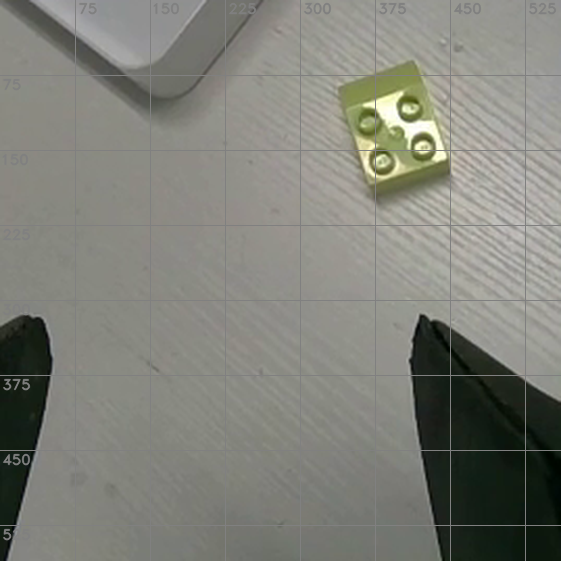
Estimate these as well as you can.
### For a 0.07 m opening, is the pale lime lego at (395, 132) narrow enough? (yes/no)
yes

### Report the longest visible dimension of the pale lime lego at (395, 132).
0.046 m

